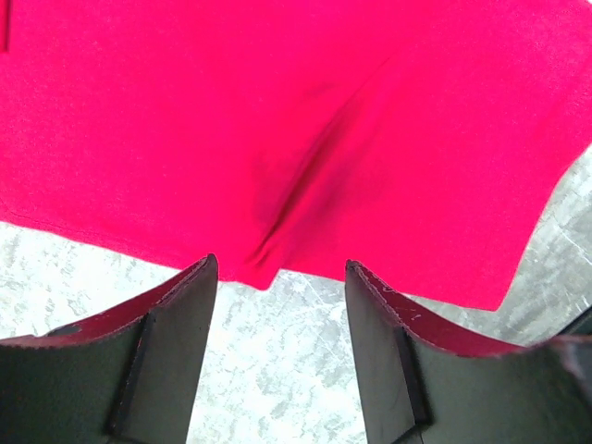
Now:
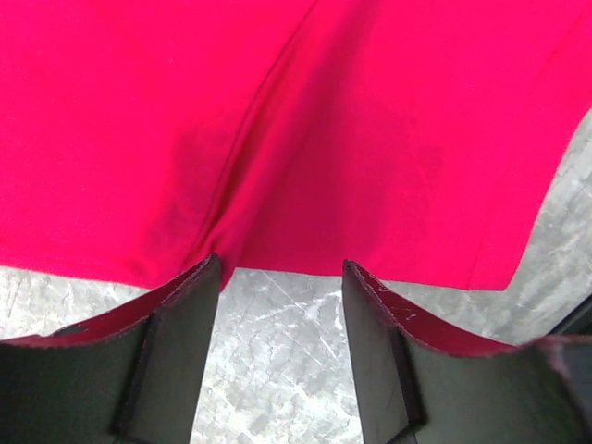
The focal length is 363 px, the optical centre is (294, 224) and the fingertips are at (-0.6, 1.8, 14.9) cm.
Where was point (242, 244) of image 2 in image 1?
[290, 251]
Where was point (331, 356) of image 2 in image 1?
[347, 354]
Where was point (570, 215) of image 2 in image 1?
[551, 254]
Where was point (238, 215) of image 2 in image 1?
[290, 227]
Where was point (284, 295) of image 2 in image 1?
[315, 296]
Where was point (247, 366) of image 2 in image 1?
[277, 355]
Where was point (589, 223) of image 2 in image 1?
[568, 261]
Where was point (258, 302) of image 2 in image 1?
[294, 300]
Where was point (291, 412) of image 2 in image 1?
[308, 401]
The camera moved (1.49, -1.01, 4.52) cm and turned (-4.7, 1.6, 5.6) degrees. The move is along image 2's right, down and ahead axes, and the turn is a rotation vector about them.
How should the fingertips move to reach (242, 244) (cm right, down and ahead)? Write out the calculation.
In image 1: (290, 251)
Lens distortion: small
With the camera's turn undone = (290, 251) rotated by (4.7, -1.6, -5.6) degrees = (281, 222)
Disparity in x = 281 − 242 = 39 px
Pixels from centre = 281 − 294 = -13 px
Depth = (focal length × move right − pixels from centre × move ahead) / disparity = (363 × 1.49 − (-13) × 4.52) / 39 = (540.87 − (-58.76)) / 39 = 599.63 / 39 = 15.4 cm
Right of the camera = (x − centre x) × depth / focal length = (242 − 294) × 15.4 / 363 = -2.2 cm
Down from the camera = (y − centre y) × depth / focal length = (244 − 224) × 15.4 / 363 = 0.8 cm
From the fingertips = (right, down, depth) − fingertips = (-2.2, 0.8, 15.4) − (-0.6, 1.8, 14.9) = (-1.6, -1.0, 0.5) cm
Between the fingers? maybe
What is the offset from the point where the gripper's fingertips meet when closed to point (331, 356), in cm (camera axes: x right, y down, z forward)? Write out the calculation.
In image 1: (347, 354)
Lens distortion: small
With the camera's turn undone = (347, 354) rotated by (4.7, -1.6, -5.6) degrees = (346, 316)
Disparity in y = 316 − 356 = -40 px
Pixels from centre = 316 − 224 = 92 px
Depth = (focal length × move down − pixels from centre × move ahead) / disparity = (363 × (-1.01) − 92 × 4.52) / (-40) = (-366.63 − 415.84) / (-40) = -782.47 / (-40) = 19.6 cm
Right of the camera = (x − centre x) × depth / focal length = (331 − 294) × 19.6 / 363 = 2.0 cm
Down from the camera = (y − centre y) × depth / focal length = (356 − 224) × 19.6 / 363 = 7.1 cm
From the fingertips = (right, down, depth) − fingertips = (2.0, 7.1, 19.6) − (-0.6, 1.8, 14.9) = (2.6, 5.3, 4.7) cm
Between the fingers? no
